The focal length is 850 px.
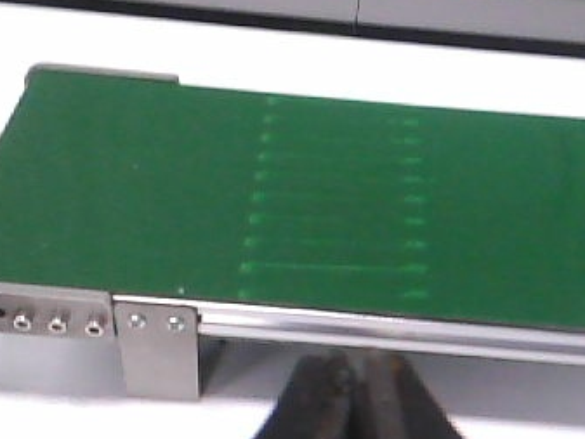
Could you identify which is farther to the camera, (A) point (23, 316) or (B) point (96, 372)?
(B) point (96, 372)

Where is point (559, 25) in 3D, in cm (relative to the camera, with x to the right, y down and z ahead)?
(19.2, -14.0, 60.2)

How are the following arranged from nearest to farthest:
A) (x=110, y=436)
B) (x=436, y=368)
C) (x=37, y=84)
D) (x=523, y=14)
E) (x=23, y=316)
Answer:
(x=23, y=316)
(x=110, y=436)
(x=436, y=368)
(x=37, y=84)
(x=523, y=14)

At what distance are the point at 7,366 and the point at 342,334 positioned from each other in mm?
163

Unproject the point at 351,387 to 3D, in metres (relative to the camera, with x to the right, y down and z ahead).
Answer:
(0.008, 0.023, 0.116)

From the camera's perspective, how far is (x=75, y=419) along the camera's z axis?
390mm

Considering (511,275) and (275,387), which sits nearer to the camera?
(511,275)

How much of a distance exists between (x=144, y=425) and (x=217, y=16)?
0.34 m

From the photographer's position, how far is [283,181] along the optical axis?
1.330 ft

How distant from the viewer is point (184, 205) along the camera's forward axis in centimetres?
39.1

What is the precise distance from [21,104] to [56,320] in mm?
137

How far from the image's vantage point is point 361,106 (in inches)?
17.68

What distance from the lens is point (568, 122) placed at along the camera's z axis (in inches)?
17.54

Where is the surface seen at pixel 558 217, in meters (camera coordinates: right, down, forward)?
(0.125, -0.001, 0.394)

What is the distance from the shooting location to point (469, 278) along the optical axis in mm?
365

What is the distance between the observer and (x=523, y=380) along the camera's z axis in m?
0.41

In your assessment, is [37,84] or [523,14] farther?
[523,14]

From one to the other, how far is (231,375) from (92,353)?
0.220ft

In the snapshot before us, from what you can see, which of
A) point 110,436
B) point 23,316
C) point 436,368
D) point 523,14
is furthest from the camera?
point 523,14

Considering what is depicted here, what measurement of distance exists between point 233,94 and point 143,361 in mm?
152

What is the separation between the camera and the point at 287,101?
450mm

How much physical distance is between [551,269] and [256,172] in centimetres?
14.5

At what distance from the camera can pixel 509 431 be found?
15.47 inches
